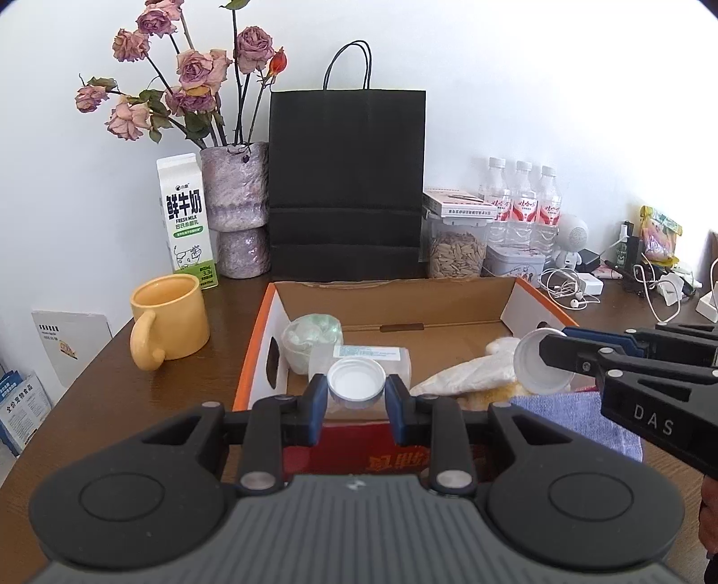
<question>Say the depth of the seed container at [458, 245]. Tell me briefly.</question>
<answer>Somewhere near 55.3 centimeters.</answer>
<question>Say the depth of the white bag at [466, 371]. Tell me briefly.</question>
<answer>Somewhere near 29.5 centimeters.</answer>
<question>Say the depth of the blue cloth at [569, 415]. Tell me briefly.</question>
<answer>Somewhere near 21.1 centimeters.</answer>
<question>Say the depth of the white lid at [356, 383]. Tell me briefly.</question>
<answer>Somewhere near 16.0 centimeters.</answer>
<question>Say the depth of the black paper bag at [347, 184]. Tell me briefly.</question>
<answer>Somewhere near 52.2 centimeters.</answer>
